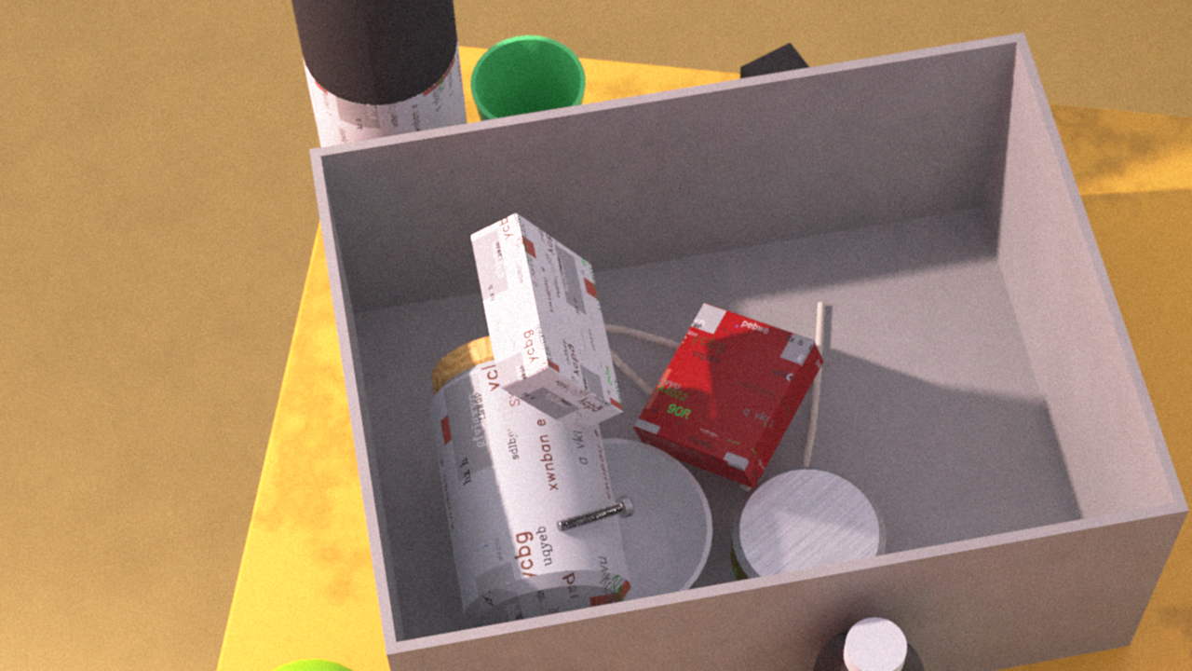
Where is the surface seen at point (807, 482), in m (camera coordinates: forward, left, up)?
(1.343, -0.118, -0.082)

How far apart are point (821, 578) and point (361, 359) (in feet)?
1.225

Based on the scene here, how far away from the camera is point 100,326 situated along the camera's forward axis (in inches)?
86.12

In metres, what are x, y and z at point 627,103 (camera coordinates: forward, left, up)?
(1.319, -0.017, 0.127)

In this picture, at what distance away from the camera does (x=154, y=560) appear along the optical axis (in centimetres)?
206.9

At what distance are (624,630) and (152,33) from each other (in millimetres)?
1326

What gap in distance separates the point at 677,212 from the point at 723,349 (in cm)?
10.0

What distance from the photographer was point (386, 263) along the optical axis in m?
1.409

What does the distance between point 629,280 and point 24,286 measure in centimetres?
93.0

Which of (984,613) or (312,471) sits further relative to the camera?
(312,471)

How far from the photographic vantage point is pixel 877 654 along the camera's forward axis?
46.62 inches

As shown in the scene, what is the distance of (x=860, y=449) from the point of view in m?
1.397

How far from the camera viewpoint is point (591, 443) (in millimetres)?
1284

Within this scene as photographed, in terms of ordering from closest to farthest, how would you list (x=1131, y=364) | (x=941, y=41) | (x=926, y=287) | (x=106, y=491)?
(x=1131, y=364), (x=926, y=287), (x=106, y=491), (x=941, y=41)

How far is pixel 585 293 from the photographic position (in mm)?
1287

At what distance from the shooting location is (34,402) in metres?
2.149

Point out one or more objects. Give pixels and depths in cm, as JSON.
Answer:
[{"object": "box", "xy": [729, 394], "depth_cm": 134.9}, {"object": "bolt", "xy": [599, 514], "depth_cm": 124.7}]

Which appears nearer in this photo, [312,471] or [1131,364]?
[1131,364]
